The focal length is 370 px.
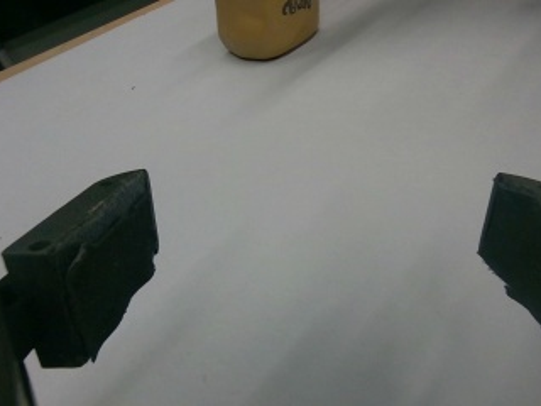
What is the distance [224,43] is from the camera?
0.30m

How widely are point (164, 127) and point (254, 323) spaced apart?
158mm

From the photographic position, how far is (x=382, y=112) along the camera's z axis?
8.42 inches

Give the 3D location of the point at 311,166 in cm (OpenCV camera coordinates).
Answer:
(2.2, -1.9, 19.3)

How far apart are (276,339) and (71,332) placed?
0.255ft

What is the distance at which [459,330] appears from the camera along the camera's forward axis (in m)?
0.12

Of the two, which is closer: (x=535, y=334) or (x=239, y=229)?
(x=535, y=334)

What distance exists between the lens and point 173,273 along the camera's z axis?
0.16m

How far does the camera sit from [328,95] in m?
0.24

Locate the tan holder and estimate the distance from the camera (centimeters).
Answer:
[267, 31], 26.6 centimeters

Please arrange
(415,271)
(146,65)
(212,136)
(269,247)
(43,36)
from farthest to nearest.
(43,36) > (146,65) > (212,136) > (269,247) > (415,271)

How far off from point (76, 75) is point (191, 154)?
19.4cm

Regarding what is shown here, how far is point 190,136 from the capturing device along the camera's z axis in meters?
0.23

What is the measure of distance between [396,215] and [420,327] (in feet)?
0.17

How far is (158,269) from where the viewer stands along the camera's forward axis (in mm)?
165

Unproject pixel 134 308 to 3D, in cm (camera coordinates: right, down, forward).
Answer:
(-5.5, 4.3, 15.3)

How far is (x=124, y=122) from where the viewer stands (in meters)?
0.26

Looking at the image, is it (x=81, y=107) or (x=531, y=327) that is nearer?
(x=531, y=327)
